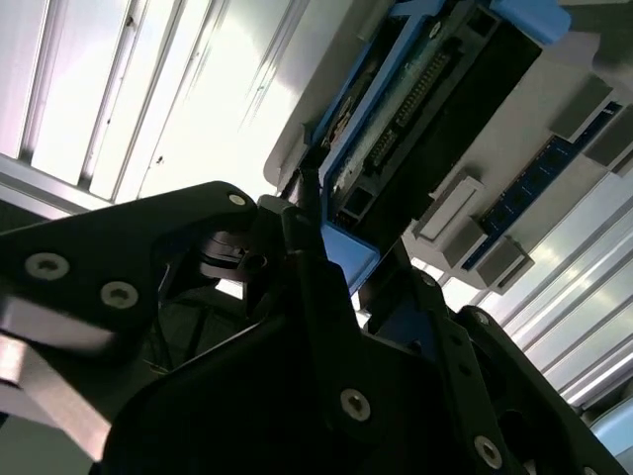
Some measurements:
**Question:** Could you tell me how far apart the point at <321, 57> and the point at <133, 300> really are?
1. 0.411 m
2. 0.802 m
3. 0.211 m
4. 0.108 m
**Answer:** 3

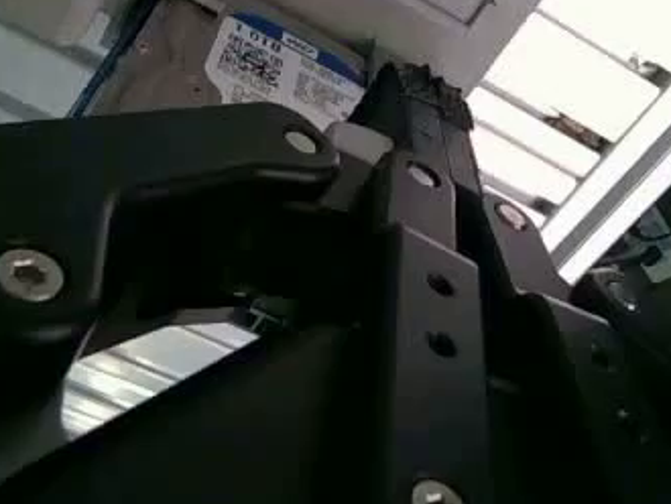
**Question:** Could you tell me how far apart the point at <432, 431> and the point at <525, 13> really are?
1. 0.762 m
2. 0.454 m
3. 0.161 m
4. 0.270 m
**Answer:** 4

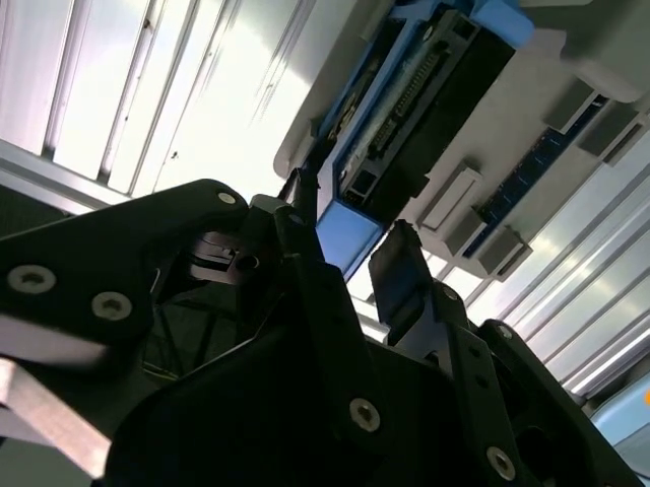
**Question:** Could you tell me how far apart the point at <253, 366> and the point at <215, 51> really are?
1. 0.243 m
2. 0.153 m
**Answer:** 1

